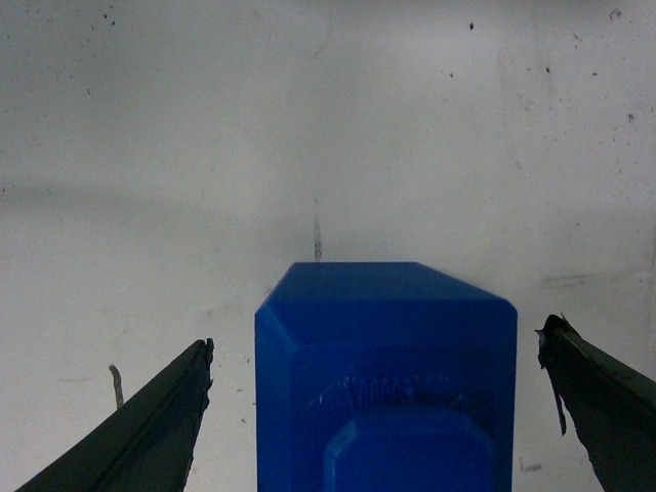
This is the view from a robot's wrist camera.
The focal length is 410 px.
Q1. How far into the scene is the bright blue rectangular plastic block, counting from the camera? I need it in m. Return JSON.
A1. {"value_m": 0.06}

